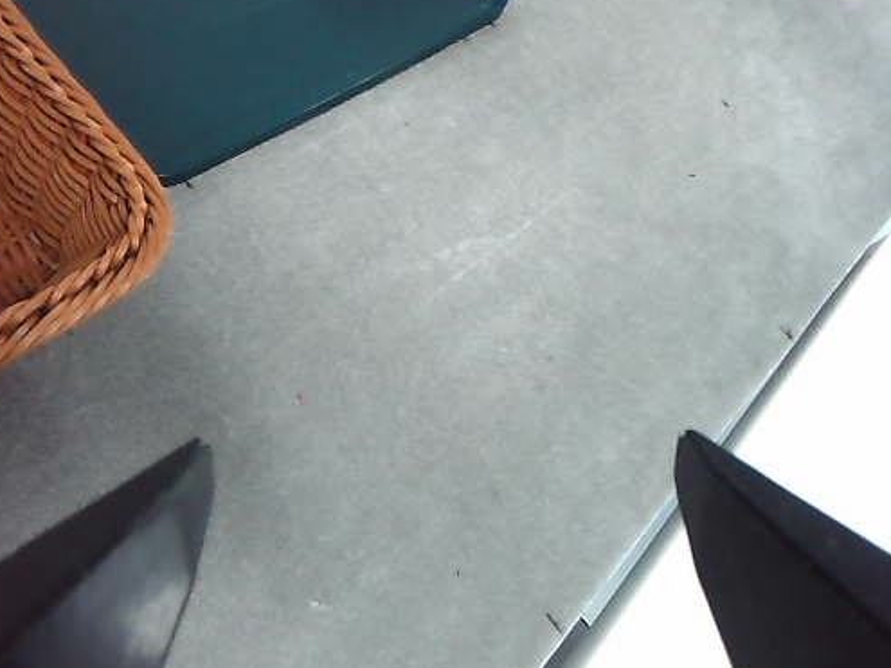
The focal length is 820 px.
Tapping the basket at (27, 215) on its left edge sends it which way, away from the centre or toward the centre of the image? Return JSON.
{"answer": "toward the centre"}
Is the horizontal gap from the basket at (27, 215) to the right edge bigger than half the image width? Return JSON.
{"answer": "yes"}
